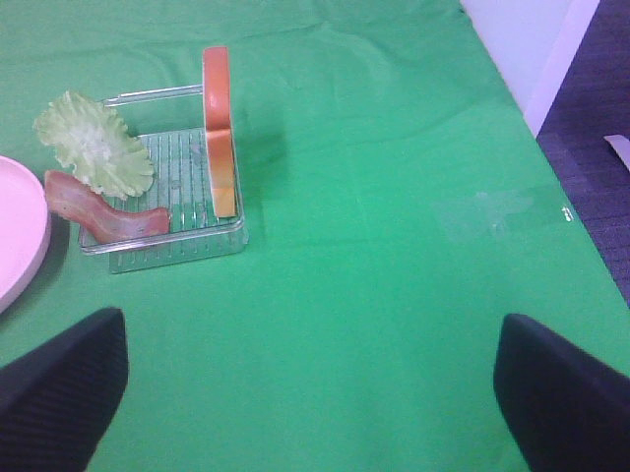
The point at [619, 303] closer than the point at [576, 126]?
Yes
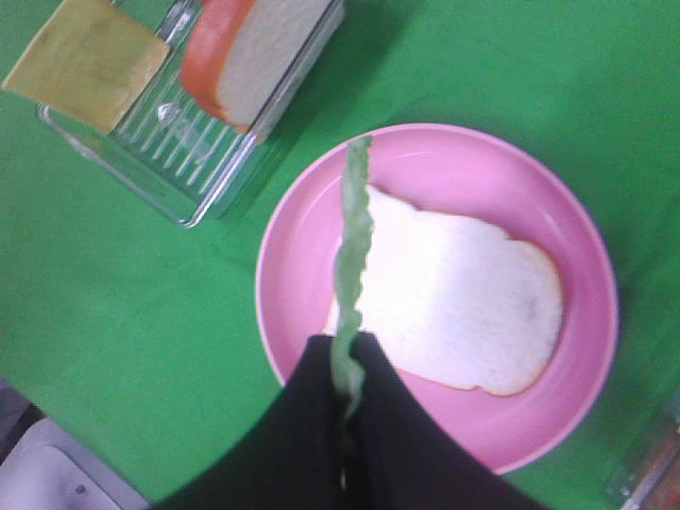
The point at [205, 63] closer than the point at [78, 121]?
Yes
